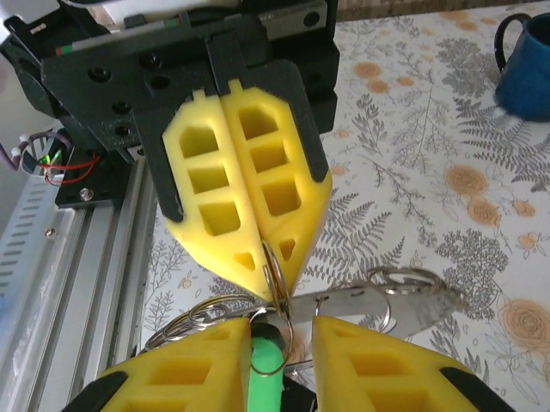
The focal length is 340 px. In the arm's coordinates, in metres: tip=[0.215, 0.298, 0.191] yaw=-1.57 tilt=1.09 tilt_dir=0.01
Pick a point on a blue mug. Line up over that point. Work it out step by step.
Blue mug: pixel (522, 93)
Spot straight below the gripper: (282, 345)
Offset right in the picture ≈ 0.274 m
Offset up in the picture ≈ 0.293 m
Picture right, in the arm's axes = (cos(yaw), sin(yaw)) = (cos(-1.57), sin(-1.57)) = (0.001, -1.000)
Picture up, in the arm's axes = (-sin(yaw), cos(yaw)) = (1.000, 0.001)
Move = offset right * picture right + offset up * picture up = 0.274 * (0.001, -1.000) + 0.293 * (1.000, 0.001) = (0.293, -0.274) m
New position = tip + move = (0.215, 0.298) + (0.293, -0.274) = (0.508, 0.024) m
Length of the move = sqrt(0.293^2 + (-0.274)^2) = 0.401 m
Already lined up (within 0.02 m)? 0.401 >= 0.02, so no
